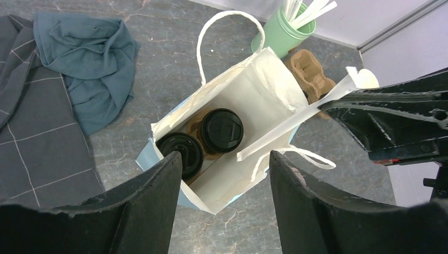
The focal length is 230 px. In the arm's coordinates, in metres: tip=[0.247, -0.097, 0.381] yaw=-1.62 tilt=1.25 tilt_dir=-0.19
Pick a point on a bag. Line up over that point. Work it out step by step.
Bag: pixel (268, 99)
Spot straight below the gripper: (156, 191)
Offset right in the image ≈ 0.151 m
Offset up in the image ≈ 0.146 m
Image right, in the arm's axes = (cos(yaw), sin(yaw)) = (cos(-1.62), sin(-1.62)) = (-0.049, -0.999)
Image up, in the arm's axes = (-sin(yaw), cos(yaw)) = (0.999, -0.049)
Move = offset right × image right + offset up × image up = 0.151 × (-0.049, -0.999) + 0.146 × (0.999, -0.049) = (0.138, -0.158) m
Target = tip + move = (0.247, -0.097) + (0.138, -0.158) = (0.385, -0.255) m
Length of the move = √(0.138² + (-0.158)²) = 0.210 m
Lined up already (within 0.02 m)? 0.210 ≥ 0.02, so no
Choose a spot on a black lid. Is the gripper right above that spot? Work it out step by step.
Black lid: pixel (221, 127)
Spot straight below the gripper: (156, 191)
Offset right in the image ≈ 0.097 m
Offset up in the image ≈ 0.114 m
Image right, in the arm's axes = (cos(yaw), sin(yaw)) = (cos(-1.62), sin(-1.62)) = (-0.049, -0.999)
Image up, in the arm's axes = (-sin(yaw), cos(yaw)) = (0.999, -0.049)
Move = offset right × image right + offset up × image up = 0.097 × (-0.049, -0.999) + 0.114 × (0.999, -0.049) = (0.109, -0.102) m
Target = tip + move = (0.247, -0.097) + (0.109, -0.102) = (0.356, -0.199) m
Length of the move = √(0.109² + (-0.102)²) = 0.149 m
Lined up (within 0.02 m)? 0.149 ≥ 0.02, so no
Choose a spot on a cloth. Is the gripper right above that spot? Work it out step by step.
Cloth: pixel (87, 46)
Spot straight below the gripper: (156, 191)
Offset right in the image ≈ -0.159 m
Offset up in the image ≈ 0.254 m
Image right, in the arm's axes = (cos(yaw), sin(yaw)) = (cos(-1.62), sin(-1.62)) = (-0.049, -0.999)
Image up, in the arm's axes = (-sin(yaw), cos(yaw)) = (0.999, -0.049)
Move = offset right × image right + offset up × image up = -0.159 × (-0.049, -0.999) + 0.254 × (0.999, -0.049) = (0.262, 0.146) m
Target = tip + move = (0.247, -0.097) + (0.262, 0.146) = (0.509, 0.049) m
Length of the move = √(0.262² + 0.146²) = 0.300 m
Lined up (within 0.02 m)? 0.300 ≥ 0.02, so no
